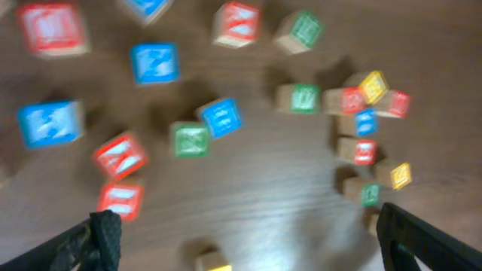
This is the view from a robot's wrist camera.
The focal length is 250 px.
Does the end effector need a leftward or rightward shift to align with the green block seen at column 309, row 28?
Hmm, right.
Ignoring left-right and up-down, how far ahead of the fingers along the approach axis is the green block seen at column 309, row 28?
Around 20.5 centimetres forward.
How much more must the gripper move forward for its fingers to be level with the yellow block seen at column 401, row 173?
The yellow block seen at column 401, row 173: 21.4 centimetres.
How far must the fingertips go to be at the blue-topped block seen at column 50, row 120?
17.3 centimetres.
Is the yellow block seen at column 401, row 173 leftward or rightward of the gripper?
Right, no doubt.
